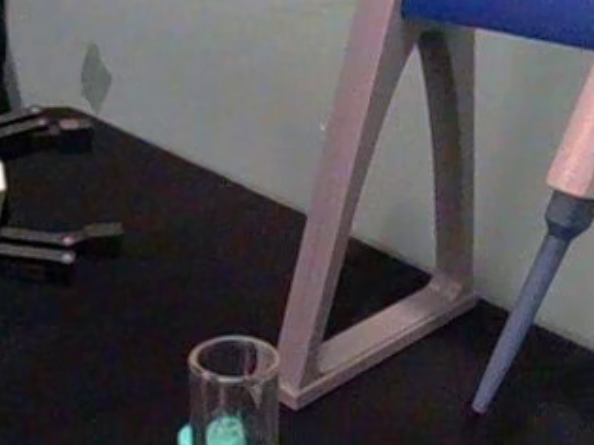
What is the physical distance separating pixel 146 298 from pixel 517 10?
0.294 m

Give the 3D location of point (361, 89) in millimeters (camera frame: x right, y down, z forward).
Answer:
(28, -60, 355)

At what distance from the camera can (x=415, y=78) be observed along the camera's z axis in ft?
1.650

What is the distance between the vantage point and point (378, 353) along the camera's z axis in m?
0.440

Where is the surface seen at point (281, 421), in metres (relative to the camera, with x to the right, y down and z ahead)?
(-0.008, 0.107, 0.395)

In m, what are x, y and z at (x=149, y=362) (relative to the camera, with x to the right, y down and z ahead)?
(-0.088, 0.084, 0.432)

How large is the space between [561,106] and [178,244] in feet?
0.910

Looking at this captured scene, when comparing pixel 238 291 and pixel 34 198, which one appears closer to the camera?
pixel 238 291

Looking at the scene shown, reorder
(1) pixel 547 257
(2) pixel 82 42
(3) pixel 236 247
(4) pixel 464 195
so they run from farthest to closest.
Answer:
1. (2) pixel 82 42
2. (3) pixel 236 247
3. (4) pixel 464 195
4. (1) pixel 547 257

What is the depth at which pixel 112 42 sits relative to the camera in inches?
29.46

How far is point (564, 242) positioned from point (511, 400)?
0.542ft

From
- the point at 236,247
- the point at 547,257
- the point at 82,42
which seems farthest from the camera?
the point at 82,42

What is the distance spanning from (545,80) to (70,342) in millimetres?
318

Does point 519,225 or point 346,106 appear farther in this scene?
point 519,225

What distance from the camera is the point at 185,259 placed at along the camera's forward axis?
0.547 metres

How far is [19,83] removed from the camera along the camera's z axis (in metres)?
0.929

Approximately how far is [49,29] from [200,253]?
1.377ft

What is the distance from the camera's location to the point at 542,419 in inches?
15.99

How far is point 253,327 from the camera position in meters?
0.473

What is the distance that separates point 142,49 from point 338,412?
447 millimetres

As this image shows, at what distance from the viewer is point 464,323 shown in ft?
1.591

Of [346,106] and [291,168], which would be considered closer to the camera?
[346,106]

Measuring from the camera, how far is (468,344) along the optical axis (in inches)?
18.34
